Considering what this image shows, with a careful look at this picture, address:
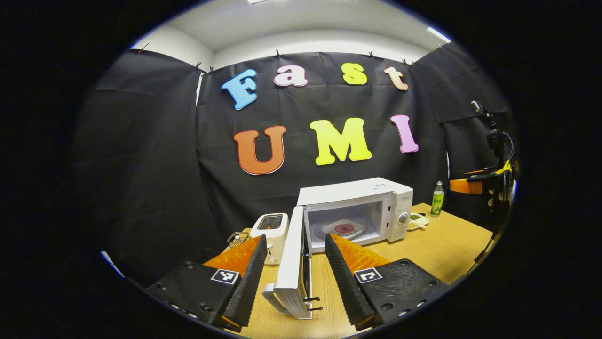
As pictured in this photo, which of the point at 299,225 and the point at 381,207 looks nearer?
the point at 299,225

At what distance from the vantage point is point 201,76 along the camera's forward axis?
711 millimetres

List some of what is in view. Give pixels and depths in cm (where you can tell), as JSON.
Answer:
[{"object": "door handle", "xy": [277, 301]}, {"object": "white microwave", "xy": [357, 202], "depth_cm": 40.5}, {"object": "white toaster", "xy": [270, 230], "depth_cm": 41.9}, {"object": "small wire basket", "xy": [237, 238]}]

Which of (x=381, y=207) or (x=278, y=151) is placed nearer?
(x=381, y=207)

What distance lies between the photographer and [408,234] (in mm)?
437

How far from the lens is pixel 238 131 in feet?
2.566

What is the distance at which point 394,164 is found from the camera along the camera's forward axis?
791 mm

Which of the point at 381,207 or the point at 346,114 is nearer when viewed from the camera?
the point at 381,207

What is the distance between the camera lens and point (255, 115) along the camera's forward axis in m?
0.793

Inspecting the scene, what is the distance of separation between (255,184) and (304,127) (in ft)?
1.492

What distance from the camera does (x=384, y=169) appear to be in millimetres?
806

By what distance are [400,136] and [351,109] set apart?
37.5 cm

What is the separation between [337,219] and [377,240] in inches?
8.30

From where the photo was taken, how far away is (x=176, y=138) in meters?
0.599

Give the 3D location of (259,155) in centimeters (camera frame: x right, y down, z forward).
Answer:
(-21.8, -10.1, 79.7)

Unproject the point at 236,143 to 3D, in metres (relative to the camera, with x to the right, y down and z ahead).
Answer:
(-0.356, -0.177, 0.786)

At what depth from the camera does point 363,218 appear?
56.3cm

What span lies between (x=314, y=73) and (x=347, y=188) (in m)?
0.856
